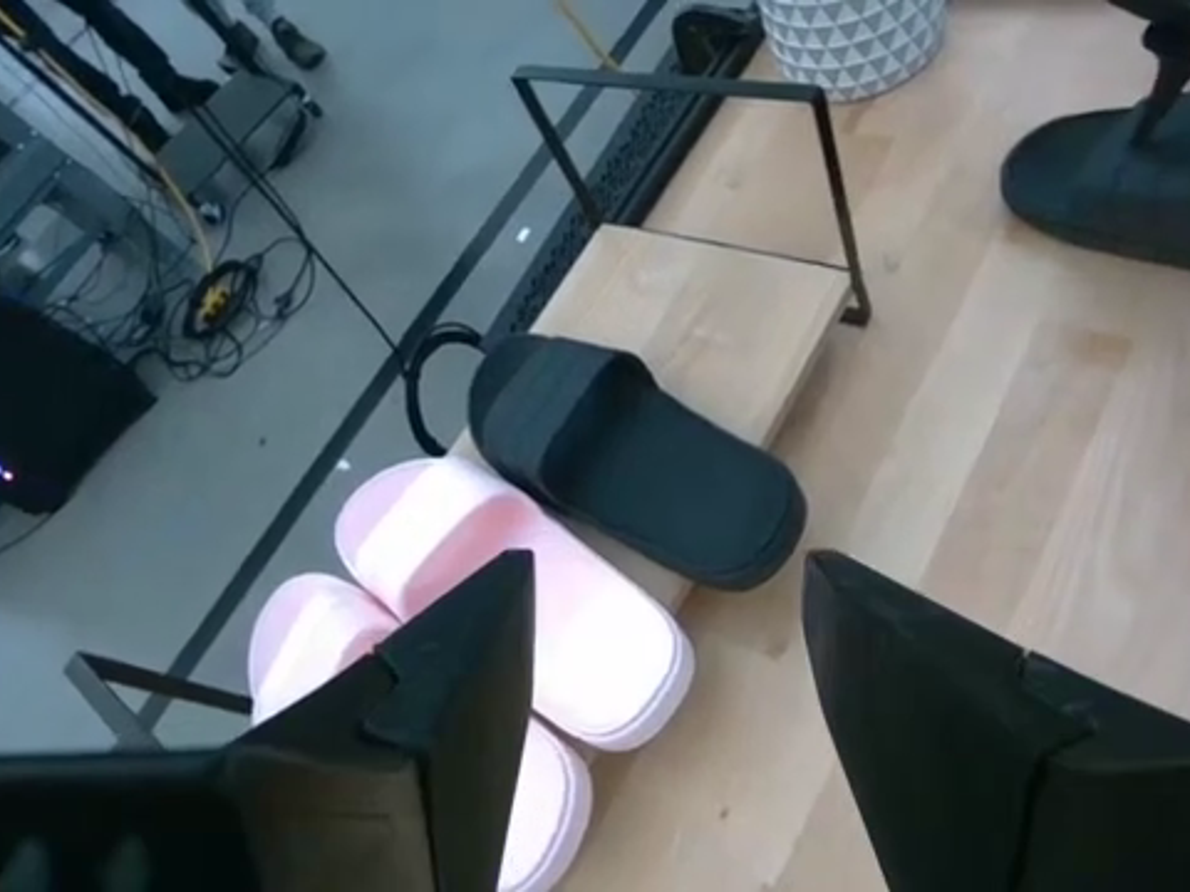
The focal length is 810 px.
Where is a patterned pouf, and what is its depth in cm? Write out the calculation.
Pixel: (854, 45)
Opposite edges: (774, 50), (935, 50)
Apparent span = 935 - 774 = 161 px
Actual span ≈ 11.8 cm
Depth = focal length × actual span / apparent span = 810 × 11.8 / 161 = 59.4 cm
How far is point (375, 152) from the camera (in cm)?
252.5
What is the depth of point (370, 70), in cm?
279.4
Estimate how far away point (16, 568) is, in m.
2.21
